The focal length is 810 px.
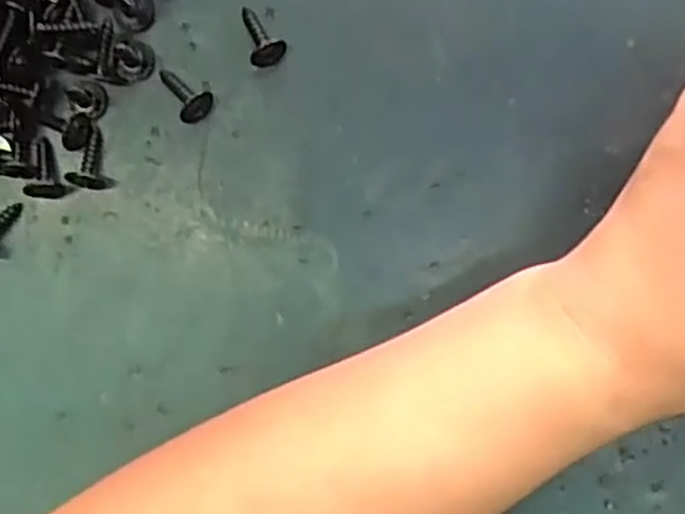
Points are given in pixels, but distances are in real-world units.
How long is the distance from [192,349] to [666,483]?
17.5cm

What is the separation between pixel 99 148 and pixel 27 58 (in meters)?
0.037

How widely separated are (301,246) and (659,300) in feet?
0.407

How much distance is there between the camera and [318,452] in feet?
0.717

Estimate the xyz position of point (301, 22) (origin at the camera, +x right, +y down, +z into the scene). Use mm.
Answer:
(-14, -81, 280)

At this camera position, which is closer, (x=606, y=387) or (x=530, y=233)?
(x=606, y=387)

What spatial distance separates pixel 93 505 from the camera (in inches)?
9.27

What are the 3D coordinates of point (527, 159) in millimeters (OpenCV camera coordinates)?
(65, -34, 283)

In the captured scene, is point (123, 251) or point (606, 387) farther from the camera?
point (123, 251)

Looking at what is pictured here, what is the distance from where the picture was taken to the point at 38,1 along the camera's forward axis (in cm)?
26.2

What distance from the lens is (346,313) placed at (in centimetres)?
28.7

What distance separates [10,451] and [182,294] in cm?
8.1

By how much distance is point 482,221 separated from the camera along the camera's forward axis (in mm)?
284

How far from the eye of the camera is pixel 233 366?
0.287 metres

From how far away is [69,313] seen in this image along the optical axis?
286mm

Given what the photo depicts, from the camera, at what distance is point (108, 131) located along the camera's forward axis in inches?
11.17

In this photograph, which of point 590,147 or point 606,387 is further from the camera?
point 590,147

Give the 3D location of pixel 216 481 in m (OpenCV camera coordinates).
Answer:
(-0.034, 0.061, 0.224)

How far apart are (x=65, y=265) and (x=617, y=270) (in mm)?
183

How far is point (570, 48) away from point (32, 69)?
0.182 m

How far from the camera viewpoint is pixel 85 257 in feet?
0.934
